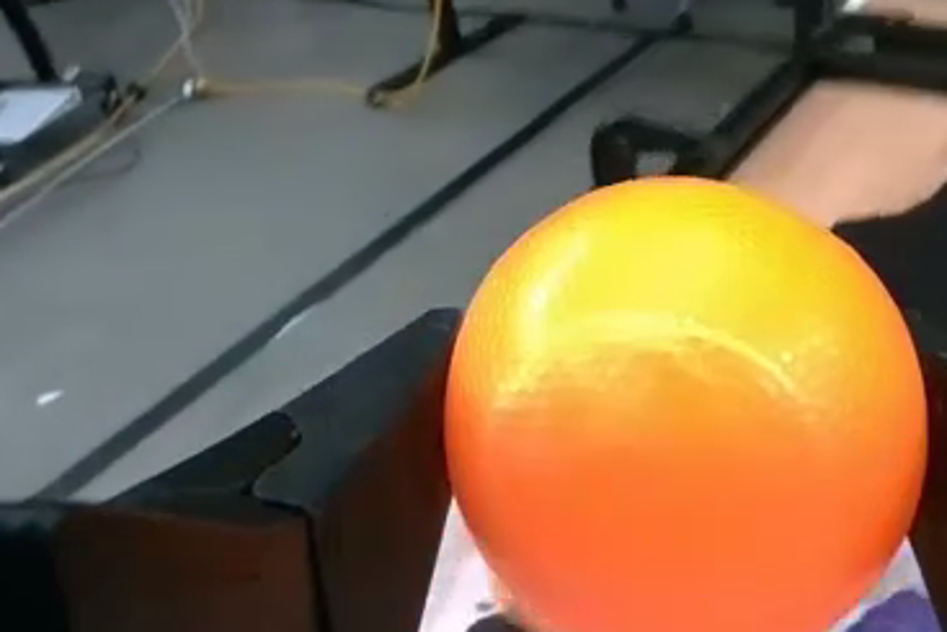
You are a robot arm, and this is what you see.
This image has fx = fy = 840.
1. Please say distance from gripper finger tip until the orange seen at (690,432).
[A] 3.6 centimetres
[B] 5.6 centimetres
[A] 3.6 centimetres
